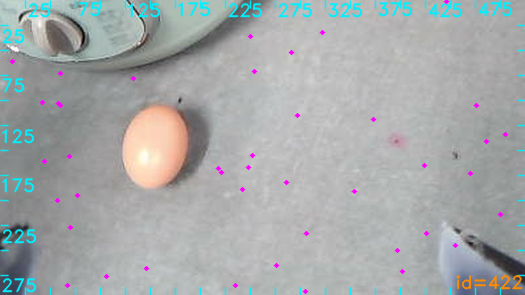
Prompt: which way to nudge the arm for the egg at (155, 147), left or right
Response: Left

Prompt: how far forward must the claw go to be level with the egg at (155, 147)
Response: ~9.4 inches

